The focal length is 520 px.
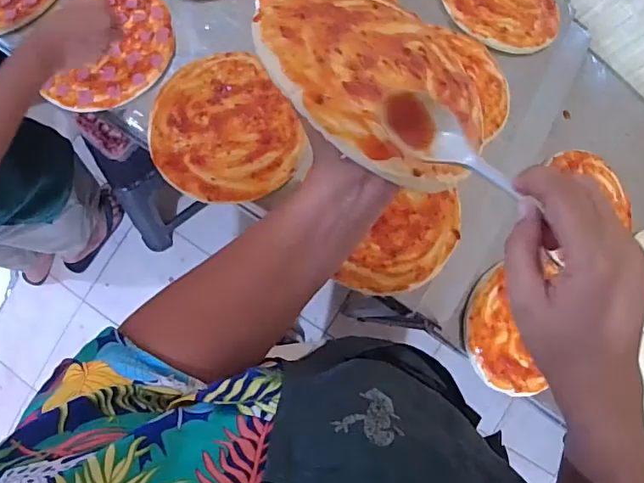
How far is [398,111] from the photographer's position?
0.297 m

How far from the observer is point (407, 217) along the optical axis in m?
0.645

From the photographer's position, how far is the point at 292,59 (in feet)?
1.017

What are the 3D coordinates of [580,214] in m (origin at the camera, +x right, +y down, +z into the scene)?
(0.121, -0.014, 0.223)

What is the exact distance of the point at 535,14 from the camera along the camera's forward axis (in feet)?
2.356

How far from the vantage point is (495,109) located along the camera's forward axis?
0.676 m

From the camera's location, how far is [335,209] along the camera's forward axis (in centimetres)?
34.2

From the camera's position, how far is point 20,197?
2.221 feet

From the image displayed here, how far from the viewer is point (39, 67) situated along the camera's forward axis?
45.1cm

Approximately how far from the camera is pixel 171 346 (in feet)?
1.102
